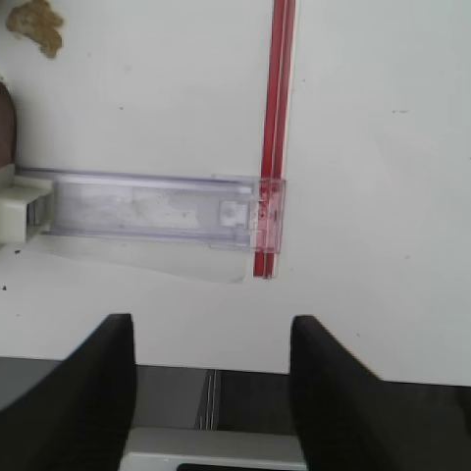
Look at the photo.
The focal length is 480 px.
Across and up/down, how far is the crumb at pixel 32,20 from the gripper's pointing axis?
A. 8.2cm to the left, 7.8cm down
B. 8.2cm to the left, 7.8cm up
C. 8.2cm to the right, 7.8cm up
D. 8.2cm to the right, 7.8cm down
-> B.
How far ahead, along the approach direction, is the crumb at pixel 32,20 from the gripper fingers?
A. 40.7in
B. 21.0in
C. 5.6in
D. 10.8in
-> C.
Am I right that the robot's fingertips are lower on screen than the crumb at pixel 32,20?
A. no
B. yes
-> B.
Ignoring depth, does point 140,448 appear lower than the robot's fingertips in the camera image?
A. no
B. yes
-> B.
